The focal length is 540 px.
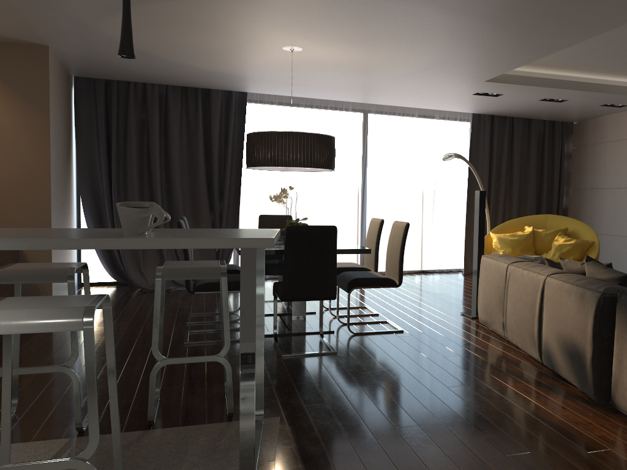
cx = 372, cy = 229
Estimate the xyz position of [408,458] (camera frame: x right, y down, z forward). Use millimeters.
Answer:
(161, 1030, 2429)

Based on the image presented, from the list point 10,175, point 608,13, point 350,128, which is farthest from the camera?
point 350,128

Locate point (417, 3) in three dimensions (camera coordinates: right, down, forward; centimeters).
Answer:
(31, -154, 368)

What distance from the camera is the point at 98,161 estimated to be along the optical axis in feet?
21.7

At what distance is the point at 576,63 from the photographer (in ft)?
19.4

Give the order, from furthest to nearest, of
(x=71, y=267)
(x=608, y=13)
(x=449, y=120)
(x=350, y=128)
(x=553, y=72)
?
(x=449, y=120) > (x=350, y=128) > (x=553, y=72) > (x=608, y=13) > (x=71, y=267)

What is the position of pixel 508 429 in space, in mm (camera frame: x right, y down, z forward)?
(692, 1023, 2749)

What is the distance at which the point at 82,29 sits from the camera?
4.40 meters

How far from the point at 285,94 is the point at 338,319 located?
3.40 m

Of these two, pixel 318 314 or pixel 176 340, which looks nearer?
pixel 176 340

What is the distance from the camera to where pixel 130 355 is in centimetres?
389

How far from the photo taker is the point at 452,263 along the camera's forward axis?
8.82m

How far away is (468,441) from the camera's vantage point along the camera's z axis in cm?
261

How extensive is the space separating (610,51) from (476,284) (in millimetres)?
2702

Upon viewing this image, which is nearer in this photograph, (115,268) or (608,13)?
(608,13)

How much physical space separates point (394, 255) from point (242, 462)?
9.38 feet

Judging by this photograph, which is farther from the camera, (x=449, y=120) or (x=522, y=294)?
(x=449, y=120)

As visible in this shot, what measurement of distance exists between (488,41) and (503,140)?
4239mm

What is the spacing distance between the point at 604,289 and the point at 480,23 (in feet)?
7.19

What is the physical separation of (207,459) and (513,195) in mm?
7211

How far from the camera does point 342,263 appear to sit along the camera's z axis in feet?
18.3

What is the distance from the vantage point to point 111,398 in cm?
204

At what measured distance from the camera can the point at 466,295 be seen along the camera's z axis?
6.66 metres
